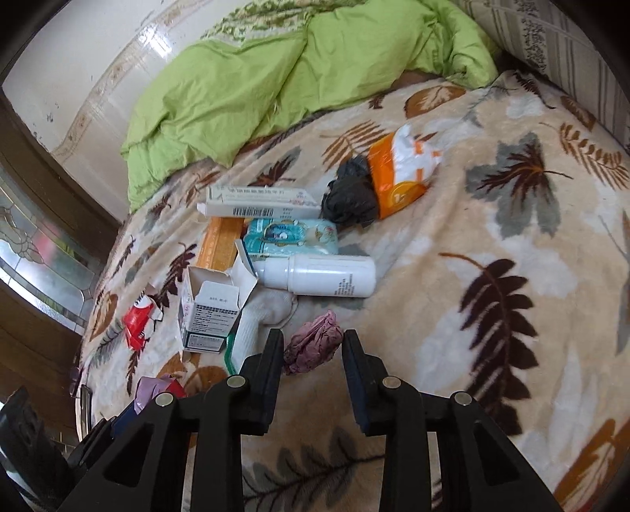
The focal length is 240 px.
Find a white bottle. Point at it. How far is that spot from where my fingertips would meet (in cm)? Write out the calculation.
Where the fingertips would meet: at (312, 338), depth ≈ 12.9 cm
White bottle: at (318, 273), depth ≈ 16.2 cm
Forward = object depth - fingertip depth = 16.2 - 12.9 = 3.3 cm
Right of the fingertips ≈ 0.4 cm
Down from the fingertips ≈ -3.5 cm
Distance = √(forward² + right² + down²) = √(3.3² + 0.4² + (-3.5)²) = 4.8 cm
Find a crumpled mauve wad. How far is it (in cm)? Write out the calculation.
Location: (313, 347)
Opposite edges: (300, 327), (321, 364)
Size in pixels = √((321 - 300)² + (364 - 327)²) = 43 px
True size ≈ 2.3 cm
Distance = focal length × true size / size in pixels = 240 × 2.3 / 43 = 12.8 cm
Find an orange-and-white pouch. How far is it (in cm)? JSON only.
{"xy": [401, 175], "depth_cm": 17.1}
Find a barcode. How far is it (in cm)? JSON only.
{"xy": [253, 212], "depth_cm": 20.7}
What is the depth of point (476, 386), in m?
0.104
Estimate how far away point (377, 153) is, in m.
0.191
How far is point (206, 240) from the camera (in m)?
0.249
